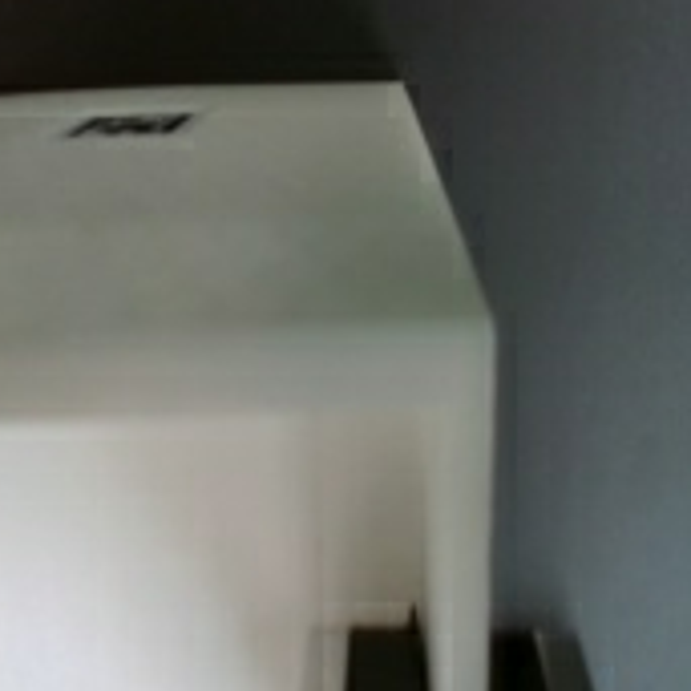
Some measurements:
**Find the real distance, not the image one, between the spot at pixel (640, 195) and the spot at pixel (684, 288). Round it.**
2 cm

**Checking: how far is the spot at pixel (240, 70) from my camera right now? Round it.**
17 cm

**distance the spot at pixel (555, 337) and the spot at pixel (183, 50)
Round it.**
11 cm

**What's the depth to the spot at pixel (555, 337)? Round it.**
18 cm

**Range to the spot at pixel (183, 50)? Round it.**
17 cm

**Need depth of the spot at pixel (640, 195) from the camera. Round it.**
17 cm

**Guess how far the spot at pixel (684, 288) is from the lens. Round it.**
18 cm

